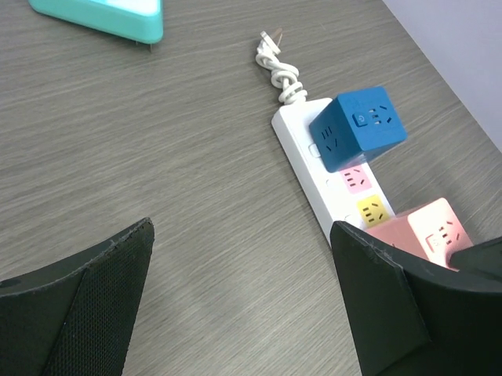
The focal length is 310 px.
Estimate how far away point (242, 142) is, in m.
0.34
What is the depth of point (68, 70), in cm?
30.2
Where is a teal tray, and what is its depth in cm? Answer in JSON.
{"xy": [135, 19], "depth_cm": 30.1}
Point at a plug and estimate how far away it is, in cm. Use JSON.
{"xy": [427, 231], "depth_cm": 25.8}
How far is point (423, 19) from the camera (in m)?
0.55
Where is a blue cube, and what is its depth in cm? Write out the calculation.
Position in the image: (358, 127)
Endpoints: (317, 146), (394, 108)
Size in pixels = sqrt((394 - 317)**2 + (146 - 108)**2) = 86 px
True size ~ 8.1 cm
Depth = focal length * true size / size in pixels = 310 * 8.1 / 86 = 29.2 cm
